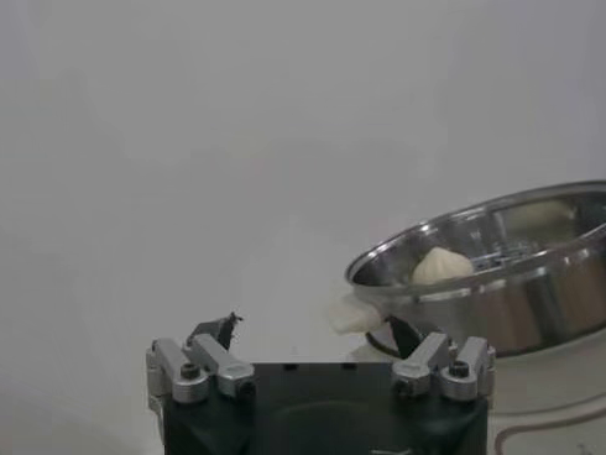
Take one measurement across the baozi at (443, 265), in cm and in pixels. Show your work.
Real span ≈ 6.3 cm
Endpoints: (418, 265), (471, 265)
Span in pixels = 471 − 418 = 53 px
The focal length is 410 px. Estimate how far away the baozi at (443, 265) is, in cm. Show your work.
Distance = focal length × real span / span in pixels = 410 × 6.3 / 53 = 48.7 cm
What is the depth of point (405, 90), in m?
0.712
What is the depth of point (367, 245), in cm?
72.4
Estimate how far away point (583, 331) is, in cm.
31.5
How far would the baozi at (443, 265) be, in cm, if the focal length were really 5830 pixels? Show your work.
Distance = focal length × real span / span in pixels = 5830 × 6.3 / 53 = 693.0 cm
